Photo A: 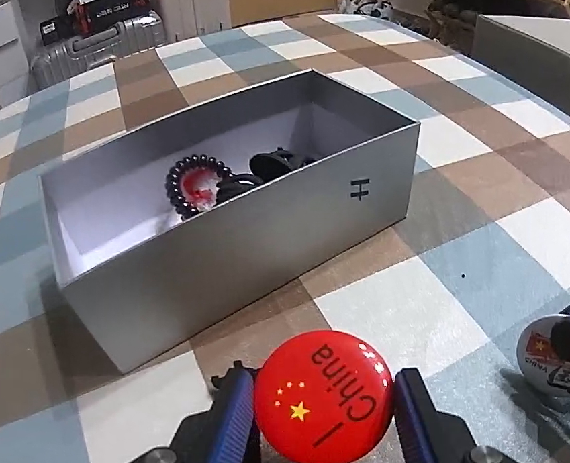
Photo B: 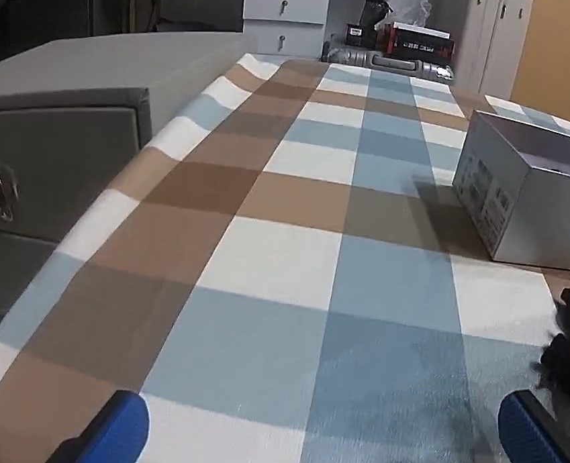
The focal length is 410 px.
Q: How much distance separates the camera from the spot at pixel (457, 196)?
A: roughly 11.3 in
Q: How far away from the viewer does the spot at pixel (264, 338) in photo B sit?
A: roughly 6.6 in
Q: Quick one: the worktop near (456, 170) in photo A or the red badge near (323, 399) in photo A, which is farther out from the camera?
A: the worktop
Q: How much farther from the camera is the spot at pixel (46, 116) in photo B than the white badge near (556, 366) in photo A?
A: 7.9 in
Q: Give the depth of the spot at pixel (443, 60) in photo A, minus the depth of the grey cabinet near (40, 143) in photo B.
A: 3.4 in
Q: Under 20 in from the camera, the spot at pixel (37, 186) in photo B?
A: yes
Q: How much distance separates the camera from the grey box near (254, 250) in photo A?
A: roughly 7.2 in
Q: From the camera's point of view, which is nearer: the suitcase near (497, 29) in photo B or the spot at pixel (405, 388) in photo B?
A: the spot at pixel (405, 388) in photo B
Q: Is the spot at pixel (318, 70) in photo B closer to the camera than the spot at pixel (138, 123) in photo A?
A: no
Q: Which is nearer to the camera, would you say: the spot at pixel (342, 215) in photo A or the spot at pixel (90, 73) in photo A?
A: the spot at pixel (342, 215) in photo A
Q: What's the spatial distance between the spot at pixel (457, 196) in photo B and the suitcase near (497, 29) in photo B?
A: roughly 60.9 in
